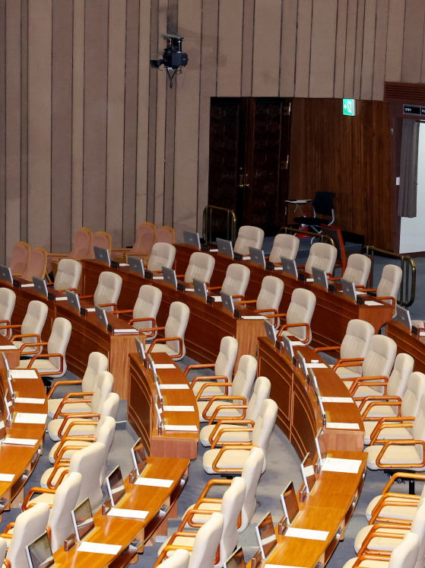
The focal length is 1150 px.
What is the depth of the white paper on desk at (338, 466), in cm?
706.2
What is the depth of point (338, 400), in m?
8.19
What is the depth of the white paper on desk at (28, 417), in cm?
826.6
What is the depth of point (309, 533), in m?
6.12
